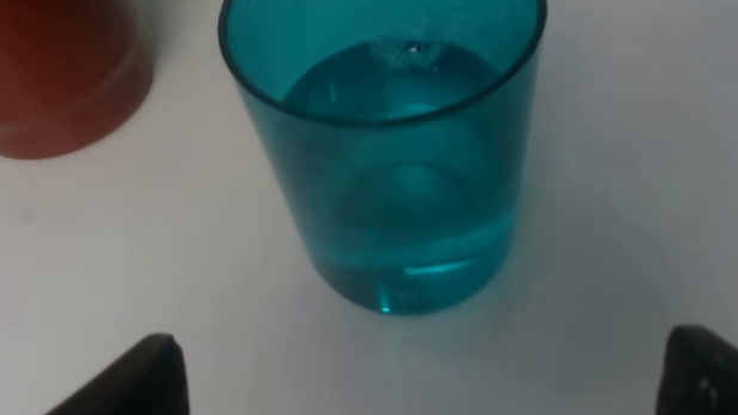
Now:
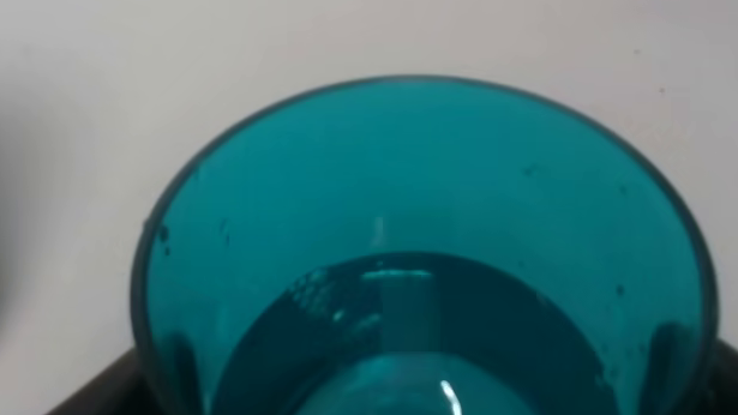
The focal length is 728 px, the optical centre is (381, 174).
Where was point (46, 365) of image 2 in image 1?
[182, 95]
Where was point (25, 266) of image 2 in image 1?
[173, 32]
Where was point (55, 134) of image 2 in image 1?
out of view
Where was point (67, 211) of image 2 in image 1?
out of view
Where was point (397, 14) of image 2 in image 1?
out of view
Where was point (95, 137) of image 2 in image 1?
out of view
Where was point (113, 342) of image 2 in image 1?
[226, 86]
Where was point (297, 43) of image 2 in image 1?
out of view
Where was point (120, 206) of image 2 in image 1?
out of view
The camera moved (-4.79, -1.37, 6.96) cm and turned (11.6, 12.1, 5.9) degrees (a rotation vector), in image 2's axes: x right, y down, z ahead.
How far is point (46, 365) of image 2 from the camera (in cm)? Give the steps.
Same point in image 1: (182, 95)
Lens distortion: small
Corrected for the turn = (182, 95) rotated by (-11.6, -12.1, -5.9) degrees = (3, 274)
Parallax in y = 274 − 365 = -91 px
Pixels from centre = 274 − 174 = 100 px
Depth = (focal length × move down − pixels from centre × move ahead) ÷ parallax = (728 × (-1.37) − 100 × 6.96) ÷ (-91) = (-997.36 − 696) ÷ (-91) = -1693.36 ÷ (-91) = 18.6 cm
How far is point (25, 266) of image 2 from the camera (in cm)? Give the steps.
Same point in image 1: (173, 32)
Lens distortion: small
Corrected for the turn = (173, 32) rotated by (-11.6, -12.1, -5.9) degrees = (-9, 207)
Parallax in y = 207 − 266 = -59 px
Pixels from centre = 207 − 174 = 33 px
Depth = (focal length × move down − pixels from centre × move ahead) ÷ parallax = (728 × (-1.37) − 33 × 6.96) ÷ (-59) = (-997.36 − 229.68) ÷ (-59) = -1227.04 ÷ (-59) = 20.8 cm
